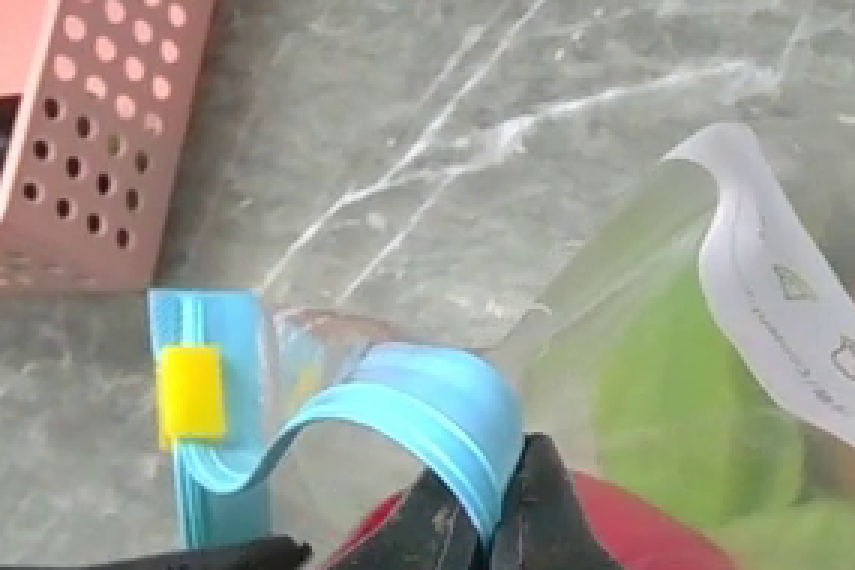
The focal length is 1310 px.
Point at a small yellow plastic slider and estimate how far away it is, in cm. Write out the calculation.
Pixel: (187, 361)
Opposite edges: (186, 345), (194, 440)
Size in pixels = sqrt((194 - 186)^2 + (440 - 345)^2) = 95 px
Physical size: about 1.4 cm
Depth = focal length * physical size / size in pixels = 1310 * 1.4 / 95 = 19.3 cm
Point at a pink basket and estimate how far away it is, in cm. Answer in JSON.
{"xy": [64, 22], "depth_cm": 44.3}
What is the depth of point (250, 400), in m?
0.190
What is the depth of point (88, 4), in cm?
45.3
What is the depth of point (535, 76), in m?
0.441
